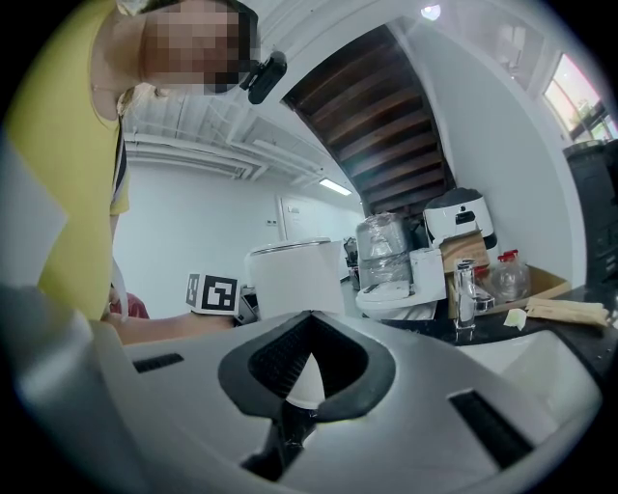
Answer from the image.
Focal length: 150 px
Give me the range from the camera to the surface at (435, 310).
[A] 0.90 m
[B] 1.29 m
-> A
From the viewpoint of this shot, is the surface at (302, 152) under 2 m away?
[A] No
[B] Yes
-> A
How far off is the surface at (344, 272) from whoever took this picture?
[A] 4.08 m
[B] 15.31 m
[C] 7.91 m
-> A
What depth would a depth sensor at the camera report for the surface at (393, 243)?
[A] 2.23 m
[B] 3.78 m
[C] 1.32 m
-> C
